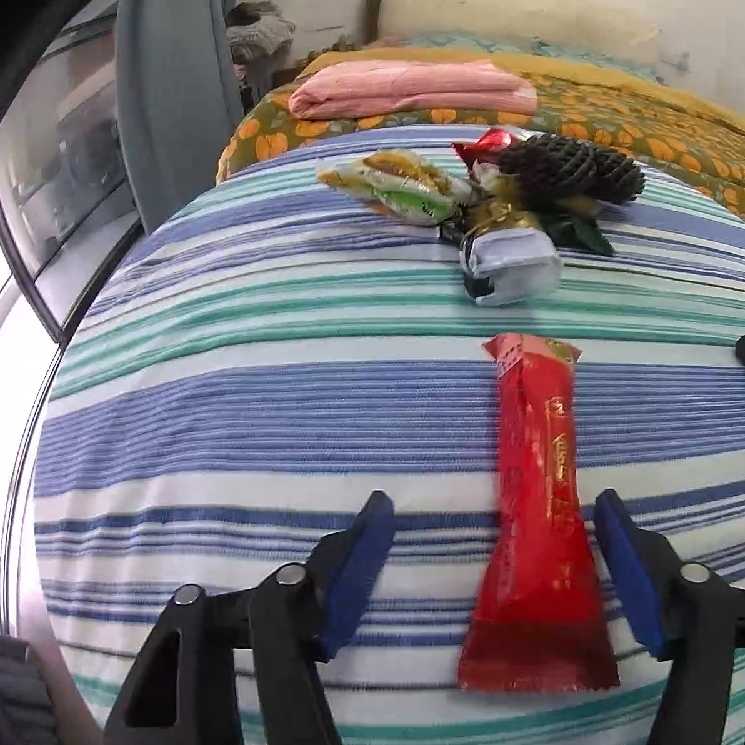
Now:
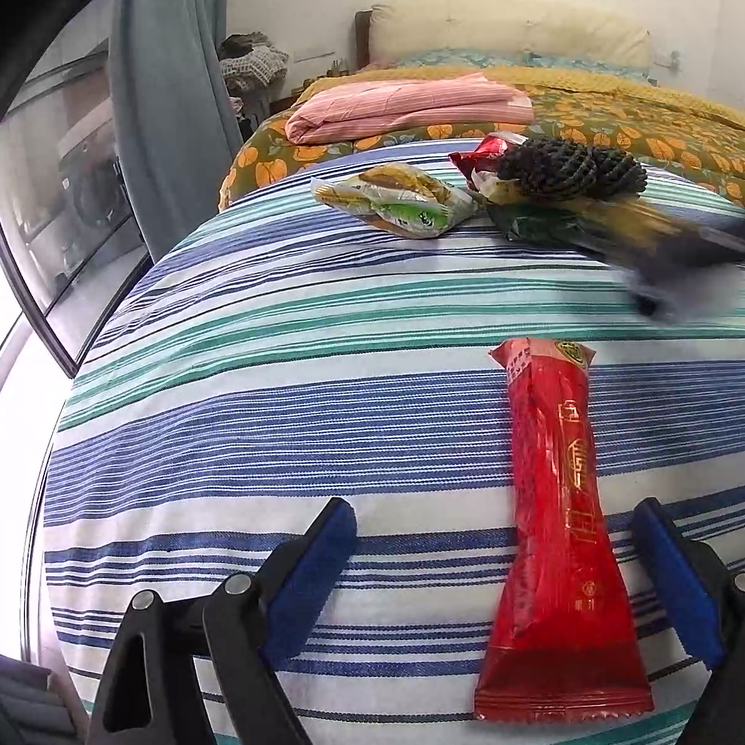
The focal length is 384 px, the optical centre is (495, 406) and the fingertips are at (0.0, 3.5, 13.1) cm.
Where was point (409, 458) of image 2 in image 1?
[402, 440]
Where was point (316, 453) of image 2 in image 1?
[312, 432]
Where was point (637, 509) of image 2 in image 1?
[598, 499]
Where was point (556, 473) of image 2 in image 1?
[541, 464]
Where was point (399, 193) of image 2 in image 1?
[402, 181]
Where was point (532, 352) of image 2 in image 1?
[523, 349]
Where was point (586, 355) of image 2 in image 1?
[574, 354]
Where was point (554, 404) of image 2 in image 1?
[542, 400]
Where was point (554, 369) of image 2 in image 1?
[544, 367]
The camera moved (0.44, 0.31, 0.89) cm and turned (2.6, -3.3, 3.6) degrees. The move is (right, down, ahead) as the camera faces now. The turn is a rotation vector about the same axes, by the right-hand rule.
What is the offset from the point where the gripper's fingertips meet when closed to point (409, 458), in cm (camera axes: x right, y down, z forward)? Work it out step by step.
In image 1: (402, 440)
Lens distortion: small
Corrected for the turn = (402, 440) rotated by (-2.6, 3.3, -3.6) degrees = (428, 462)
Parallax in x = 428 - 409 = 19 px
Pixels from centre = 428 - 495 = -67 px
Depth = (focal length * move right - pixels from centre * move ahead) / parallax = (384 * 0.44 - (-67) * 0.89) / 19 = (168.96 - (-59.63)) / 19 = 228.59 / 19 = 12.0 cm
Right of the camera = (x - centre x) * depth / focal length = (409 - 495) * 12.0 / 384 = -2.7 cm
Down from the camera = (y - centre y) * depth / focal length = (458 - 406) * 12.0 / 384 = 1.6 cm
Offset = (right, down, depth) - fingertips = (-2.7, 1.6, 12.0) - (0.0, 3.5, 13.1) = (-2.7, -1.9, -1.1) cm
Between the fingers? no
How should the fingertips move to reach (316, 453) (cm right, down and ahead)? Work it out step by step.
In image 1: (312, 432)
Lens distortion: large, but it mostly cancels out here
Corrected for the turn = (312, 432) rotated by (-2.6, 3.3, -3.6) degrees = (340, 459)
Parallax in x = 340 - 316 = 24 px
Pixels from centre = 340 - 495 = -155 px
Depth = (focal length * move right - pixels from centre * move ahead) / parallax = (384 * 0.44 - (-155) * 0.89) / 24 = (168.96 - (-137.95)) / 24 = 306.91 / 24 = 12.8 cm
Right of the camera ~ -6.5 cm
Down from the camera ~ 1.7 cm
Offset = (right, down, depth) - fingertips = (-6.5, 1.7, 12.8) - (0.0, 3.5, 13.1) = (-6.5, -1.8, -0.3) cm
Between the fingers? no
